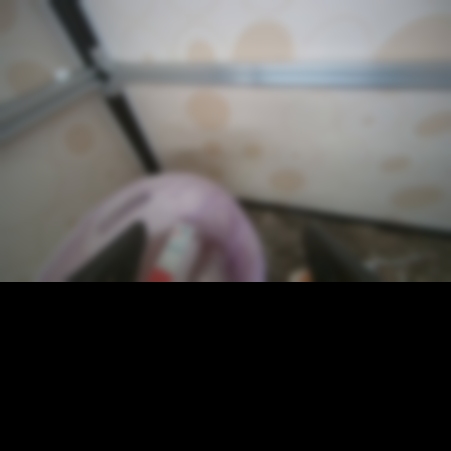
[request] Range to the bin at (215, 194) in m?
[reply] 0.255
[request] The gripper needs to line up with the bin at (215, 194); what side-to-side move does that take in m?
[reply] 0.011 left
